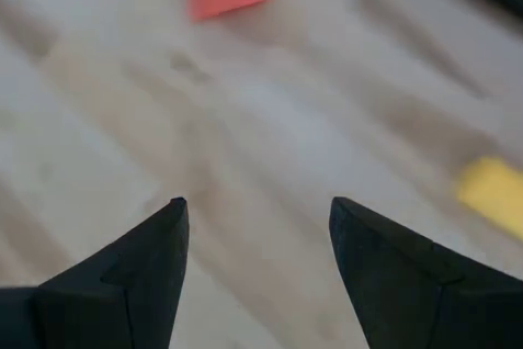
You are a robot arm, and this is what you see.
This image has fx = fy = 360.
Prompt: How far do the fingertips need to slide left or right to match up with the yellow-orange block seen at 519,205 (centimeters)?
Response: Right 14.3 cm.

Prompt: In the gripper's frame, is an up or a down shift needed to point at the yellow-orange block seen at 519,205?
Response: Down.

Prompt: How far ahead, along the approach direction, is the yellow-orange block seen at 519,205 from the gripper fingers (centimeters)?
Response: 6.7 cm.

